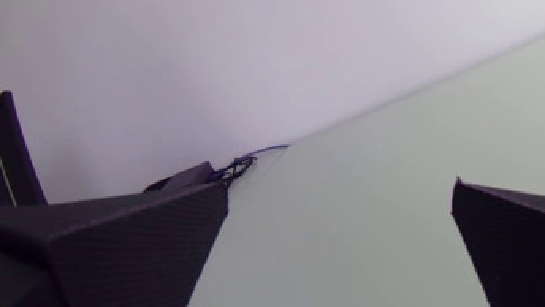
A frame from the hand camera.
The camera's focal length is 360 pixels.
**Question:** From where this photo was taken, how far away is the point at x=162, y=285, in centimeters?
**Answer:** 7.9cm

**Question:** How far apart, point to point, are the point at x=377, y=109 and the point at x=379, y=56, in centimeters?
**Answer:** 12.2cm

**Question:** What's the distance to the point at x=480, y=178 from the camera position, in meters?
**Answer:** 0.399m

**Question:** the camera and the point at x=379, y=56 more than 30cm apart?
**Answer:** Yep

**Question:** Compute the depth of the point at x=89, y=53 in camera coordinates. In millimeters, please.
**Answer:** 909mm

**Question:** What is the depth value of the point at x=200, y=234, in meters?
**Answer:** 0.097m

